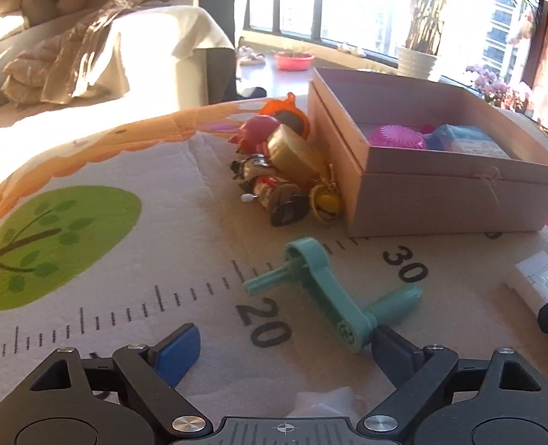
1. Estimate depth: the blue packet seen at column 474, row 138. [millimetres] Answer in JSON.
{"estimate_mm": 252}
2. Can you tell if the spot at pixel column 459, row 52 is closer to the camera than the crumpled white scrap seen at column 322, row 401? Answer in JSON.
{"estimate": false}
3. Depth to the pink ball seen at column 398, row 138, please. [millimetres] Answer in JSON.
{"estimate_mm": 265}
